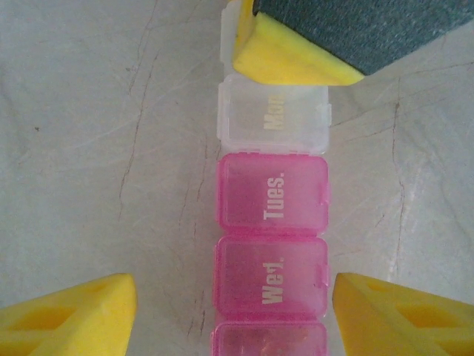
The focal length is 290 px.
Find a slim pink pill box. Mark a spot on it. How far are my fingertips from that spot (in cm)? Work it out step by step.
Where the fingertips would meet: at (235, 289), depth ~ 9.3 cm
Slim pink pill box: at (232, 339), depth ~ 9.7 cm
Forward = object depth - fingertip depth = 9.7 - 9.3 = 0.4 cm
Right of the fingertips ~ -0.1 cm
Down from the fingertips ~ 1.9 cm
Distance = sqrt(forward**2 + right**2 + down**2) = sqrt(0.4**2 + (-0.1)**2 + 1.9**2) = 1.9 cm
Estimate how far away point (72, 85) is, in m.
0.124
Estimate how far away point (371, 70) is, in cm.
7.5
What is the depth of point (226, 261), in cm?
10.0
